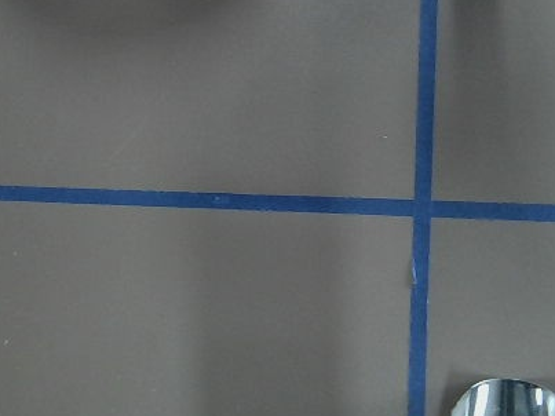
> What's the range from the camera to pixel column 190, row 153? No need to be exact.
40 cm
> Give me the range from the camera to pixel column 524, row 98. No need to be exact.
37 cm
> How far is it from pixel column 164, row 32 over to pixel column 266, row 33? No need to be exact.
7 cm
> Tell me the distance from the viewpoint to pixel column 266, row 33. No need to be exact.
39 cm
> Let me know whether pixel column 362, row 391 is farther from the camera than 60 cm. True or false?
false
